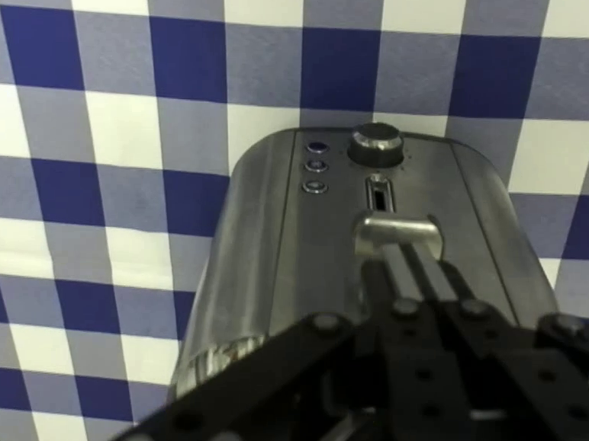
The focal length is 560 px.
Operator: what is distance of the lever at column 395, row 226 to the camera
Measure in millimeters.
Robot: Roughly 176 millimeters from the viewpoint.
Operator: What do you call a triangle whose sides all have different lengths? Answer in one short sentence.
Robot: It is called a scalene triangle.
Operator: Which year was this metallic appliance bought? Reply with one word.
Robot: Unknown
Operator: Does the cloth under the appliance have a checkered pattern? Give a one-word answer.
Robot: Yes
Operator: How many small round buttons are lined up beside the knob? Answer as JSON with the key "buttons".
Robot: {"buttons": 3}
